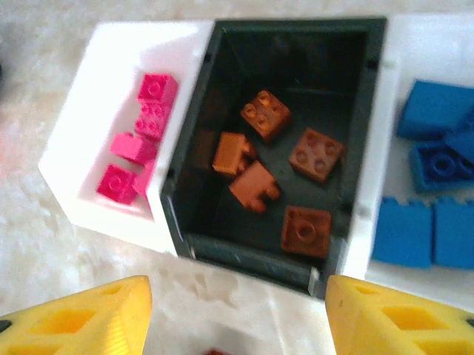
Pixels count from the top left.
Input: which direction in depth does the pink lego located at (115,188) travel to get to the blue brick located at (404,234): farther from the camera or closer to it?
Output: closer
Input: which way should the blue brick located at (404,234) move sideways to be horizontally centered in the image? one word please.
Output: left
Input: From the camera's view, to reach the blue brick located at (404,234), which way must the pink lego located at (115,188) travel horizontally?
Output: right
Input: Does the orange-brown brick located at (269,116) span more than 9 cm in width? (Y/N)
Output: N
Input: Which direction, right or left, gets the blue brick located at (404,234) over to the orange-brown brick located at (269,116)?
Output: left
